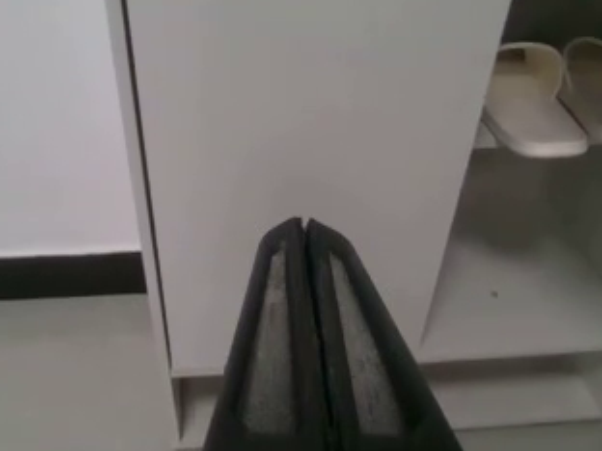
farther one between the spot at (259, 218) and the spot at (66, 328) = spot at (66, 328)
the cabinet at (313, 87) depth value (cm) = 44.9
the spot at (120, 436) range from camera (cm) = 73.3
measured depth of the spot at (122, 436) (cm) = 73.3
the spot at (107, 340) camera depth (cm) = 83.7
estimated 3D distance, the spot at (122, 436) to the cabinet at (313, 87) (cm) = 50.4
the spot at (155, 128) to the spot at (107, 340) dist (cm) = 48.4
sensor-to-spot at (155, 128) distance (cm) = 44.0
